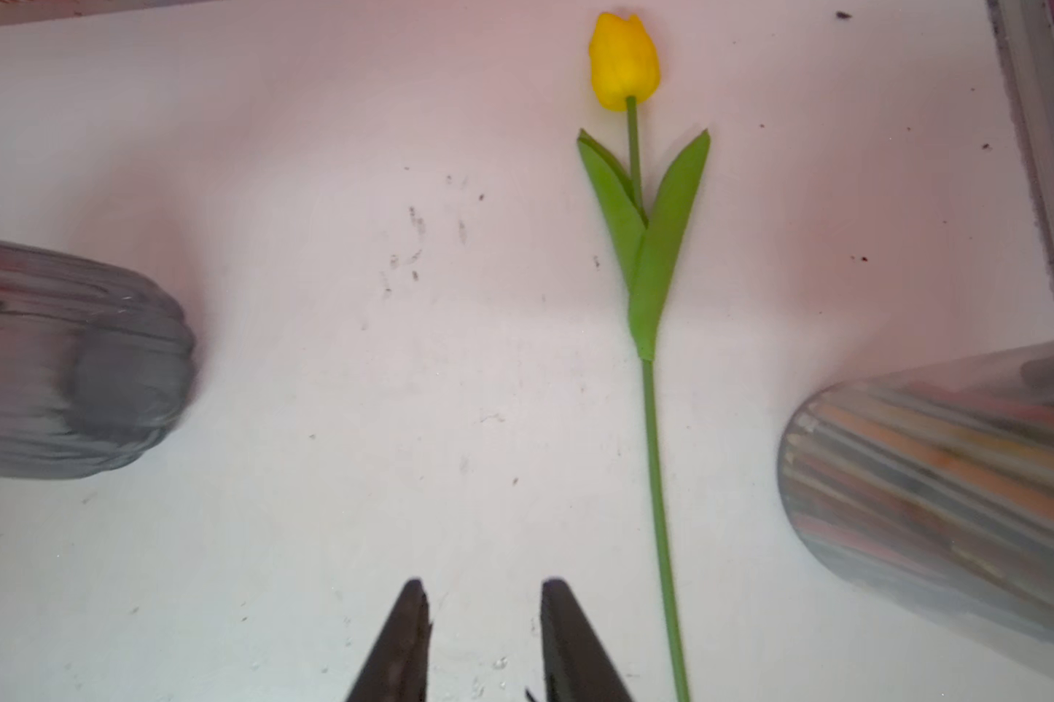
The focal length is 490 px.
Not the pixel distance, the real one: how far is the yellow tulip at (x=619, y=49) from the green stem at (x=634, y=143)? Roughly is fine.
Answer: approx 5 centimetres
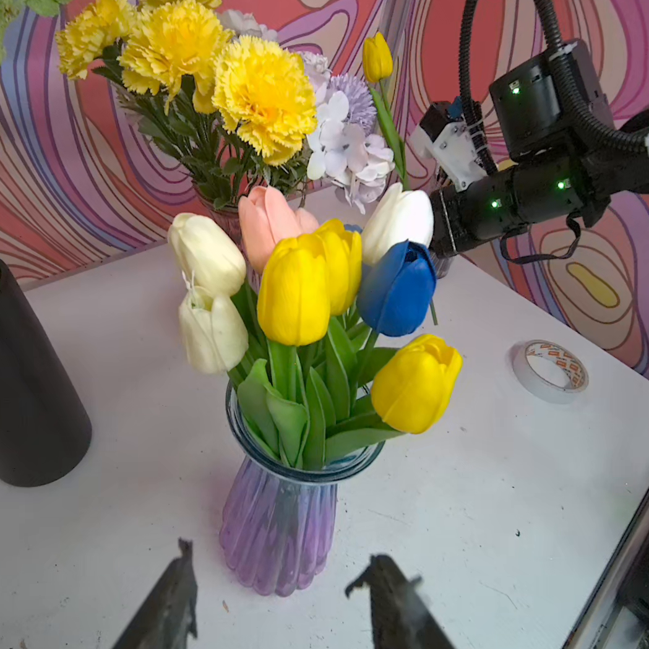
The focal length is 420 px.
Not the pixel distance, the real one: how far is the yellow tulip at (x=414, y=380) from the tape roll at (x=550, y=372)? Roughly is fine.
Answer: approx 53 centimetres
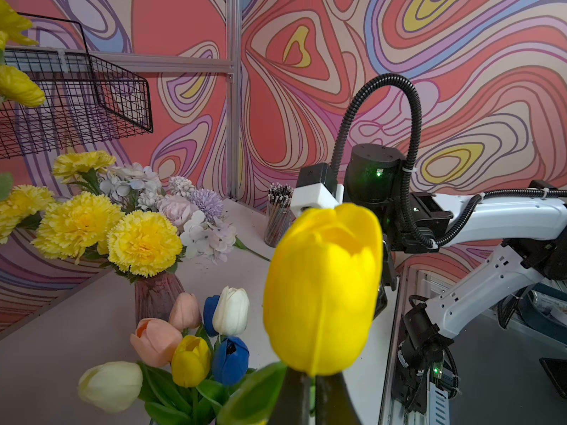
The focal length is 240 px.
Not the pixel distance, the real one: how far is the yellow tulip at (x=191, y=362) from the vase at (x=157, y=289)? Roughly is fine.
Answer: approx 27 centimetres
